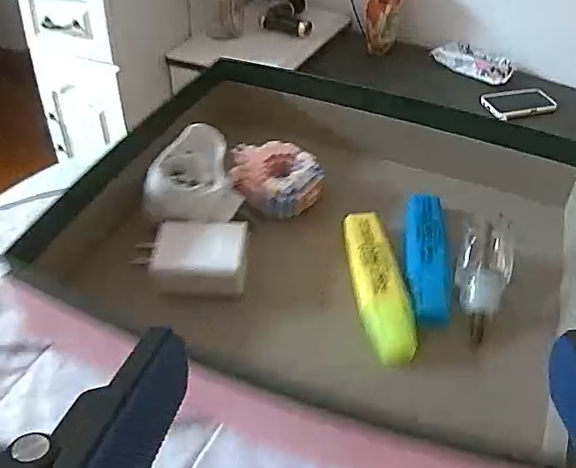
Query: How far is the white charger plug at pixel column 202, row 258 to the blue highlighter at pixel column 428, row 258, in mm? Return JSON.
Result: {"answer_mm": 123}
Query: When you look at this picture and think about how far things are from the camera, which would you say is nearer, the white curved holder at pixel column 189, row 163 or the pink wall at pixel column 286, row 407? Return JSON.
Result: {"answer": "pink wall"}
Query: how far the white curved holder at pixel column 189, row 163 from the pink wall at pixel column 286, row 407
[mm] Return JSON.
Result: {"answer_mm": 162}
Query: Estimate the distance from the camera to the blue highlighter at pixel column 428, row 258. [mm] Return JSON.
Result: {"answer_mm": 296}
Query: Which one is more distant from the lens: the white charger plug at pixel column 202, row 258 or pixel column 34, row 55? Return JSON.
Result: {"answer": "pixel column 34, row 55"}
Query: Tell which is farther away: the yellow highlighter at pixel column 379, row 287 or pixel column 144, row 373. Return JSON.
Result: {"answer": "yellow highlighter at pixel column 379, row 287"}
